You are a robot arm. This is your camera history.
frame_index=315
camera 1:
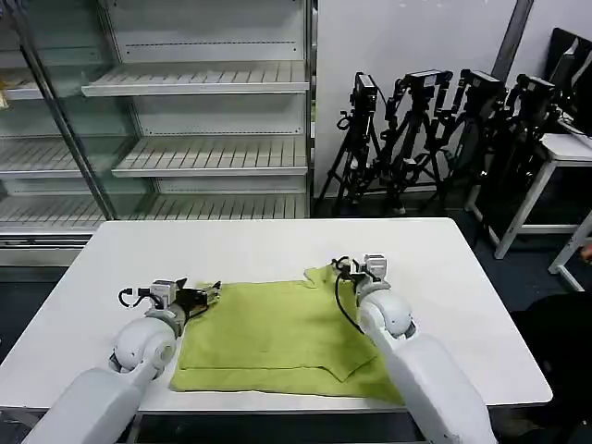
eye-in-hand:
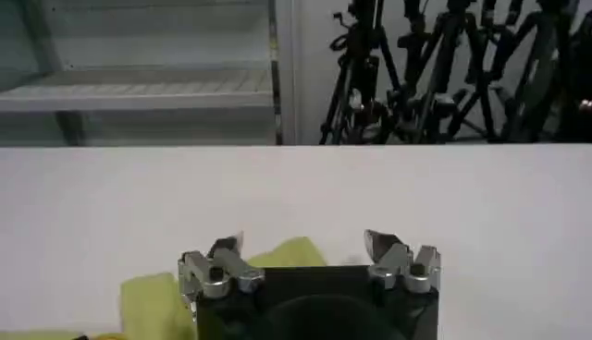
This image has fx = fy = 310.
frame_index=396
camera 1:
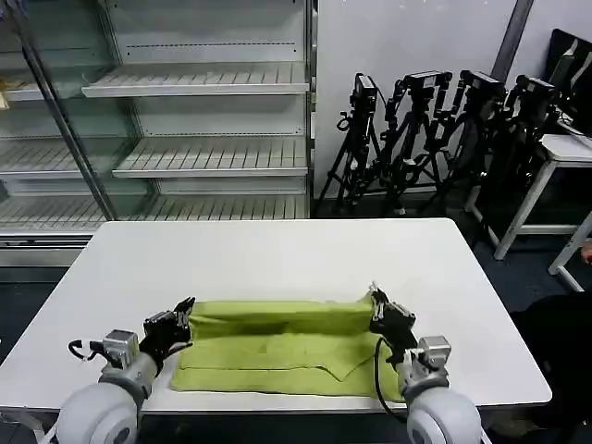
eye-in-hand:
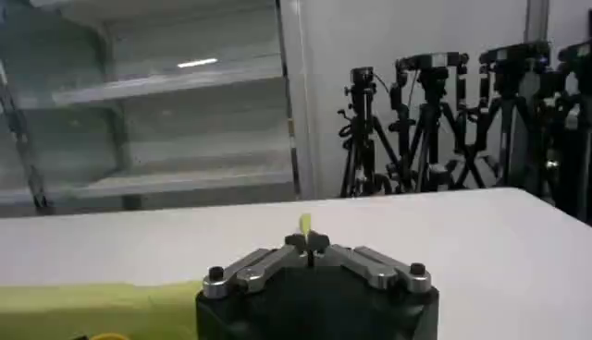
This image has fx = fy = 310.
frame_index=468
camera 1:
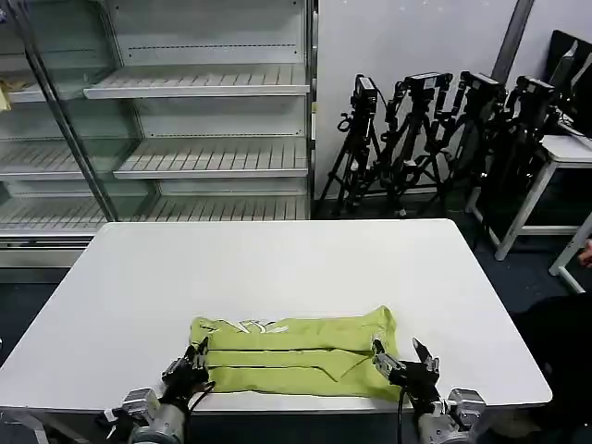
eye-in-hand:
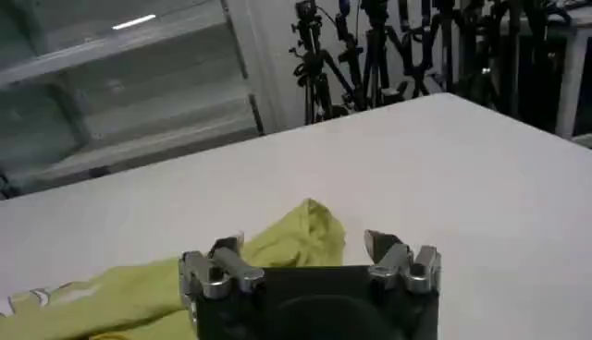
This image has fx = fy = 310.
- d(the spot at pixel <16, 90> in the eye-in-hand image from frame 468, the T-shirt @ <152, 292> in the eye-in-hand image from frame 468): 1.40 metres
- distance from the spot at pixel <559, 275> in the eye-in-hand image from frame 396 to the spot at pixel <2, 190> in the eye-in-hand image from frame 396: 1.79 metres
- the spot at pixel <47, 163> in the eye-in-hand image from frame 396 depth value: 1.12 metres
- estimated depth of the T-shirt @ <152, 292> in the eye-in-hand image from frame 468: 0.31 metres
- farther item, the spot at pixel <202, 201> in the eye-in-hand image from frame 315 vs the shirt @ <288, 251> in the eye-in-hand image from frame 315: the spot at pixel <202, 201> in the eye-in-hand image from frame 315
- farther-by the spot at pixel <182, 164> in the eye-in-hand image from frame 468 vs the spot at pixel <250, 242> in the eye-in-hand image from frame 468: 0.31 metres
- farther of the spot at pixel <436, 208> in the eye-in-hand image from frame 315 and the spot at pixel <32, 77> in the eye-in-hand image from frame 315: the spot at pixel <32, 77> in the eye-in-hand image from frame 315
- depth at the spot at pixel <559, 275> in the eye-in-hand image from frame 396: 0.32 metres
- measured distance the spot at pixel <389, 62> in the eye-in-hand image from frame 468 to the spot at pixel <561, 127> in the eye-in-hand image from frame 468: 0.74 metres
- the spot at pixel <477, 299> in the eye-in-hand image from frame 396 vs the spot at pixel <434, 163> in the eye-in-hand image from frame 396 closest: the spot at pixel <477, 299> in the eye-in-hand image from frame 396
